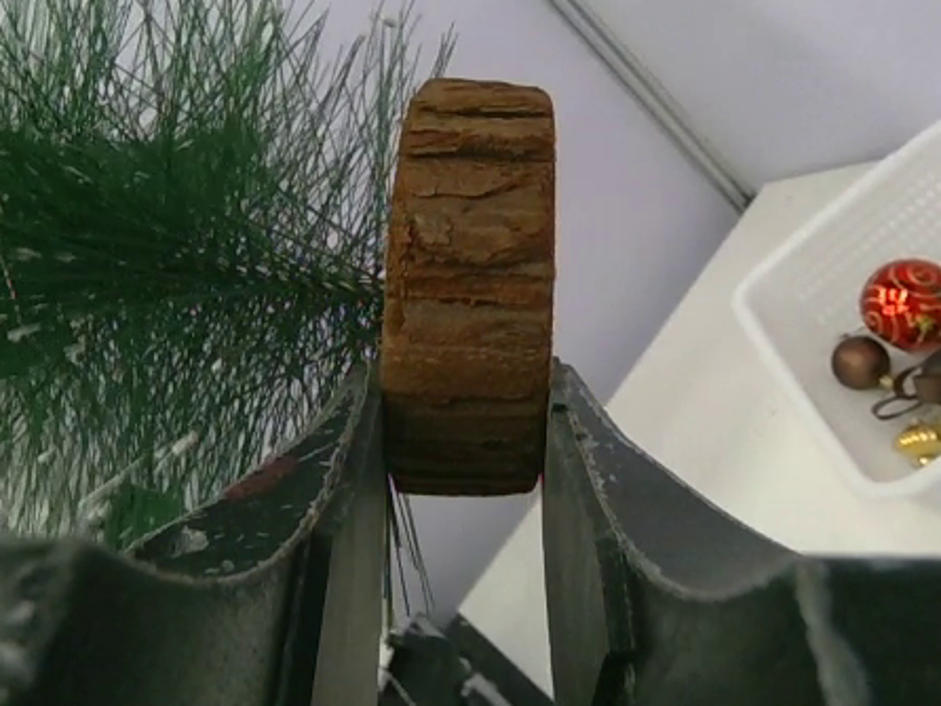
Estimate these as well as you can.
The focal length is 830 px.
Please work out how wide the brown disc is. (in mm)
25 millimetres

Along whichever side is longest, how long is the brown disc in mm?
68 millimetres

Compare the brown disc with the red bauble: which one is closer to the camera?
the brown disc

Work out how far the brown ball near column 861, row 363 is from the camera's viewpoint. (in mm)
685 millimetres

